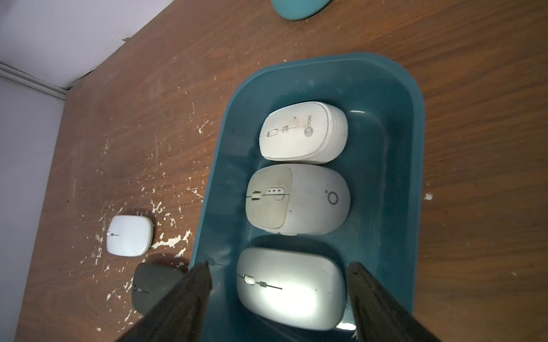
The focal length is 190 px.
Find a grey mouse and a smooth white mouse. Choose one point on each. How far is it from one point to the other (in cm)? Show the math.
Grey mouse: pixel (290, 285), depth ~ 16.6 cm
Smooth white mouse: pixel (297, 196), depth ~ 16.8 cm
Gap across the image ~ 7.2 cm
Depth gap = 16.8 - 16.6 = 0.2 cm
Straight-line distance = sqrt(gap across the image**2 + depth gap**2) = sqrt(7.2**2 + 0.2**2) = 7.2 cm
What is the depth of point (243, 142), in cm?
21.3
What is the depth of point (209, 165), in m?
0.276
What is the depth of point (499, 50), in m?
0.159
